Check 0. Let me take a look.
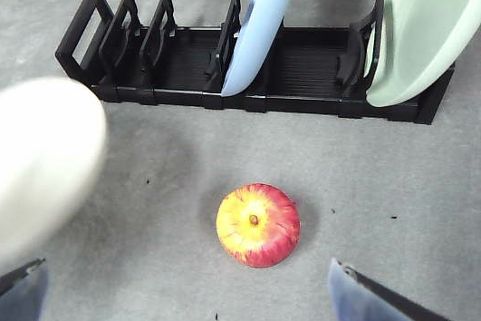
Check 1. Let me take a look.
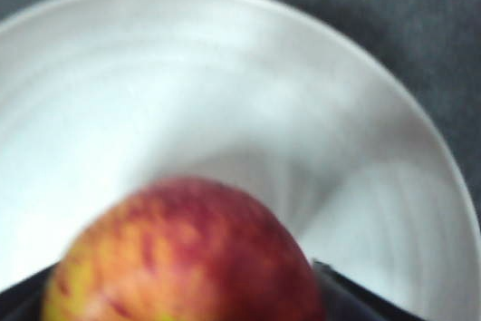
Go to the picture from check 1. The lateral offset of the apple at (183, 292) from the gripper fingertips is 0.3 centimeters to the left.
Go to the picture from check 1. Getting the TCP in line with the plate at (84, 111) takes 3.9 centimeters to the left and 4.8 centimeters up.
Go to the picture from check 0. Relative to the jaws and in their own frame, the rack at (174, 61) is 2.9 centimeters to the left, 3.8 centimeters up and 42.8 centimeters forward.
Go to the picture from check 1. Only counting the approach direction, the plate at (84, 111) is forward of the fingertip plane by 2.4 centimeters.
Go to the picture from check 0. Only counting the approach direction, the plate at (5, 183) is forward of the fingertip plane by 21.4 centimeters.
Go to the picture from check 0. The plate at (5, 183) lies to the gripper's left.
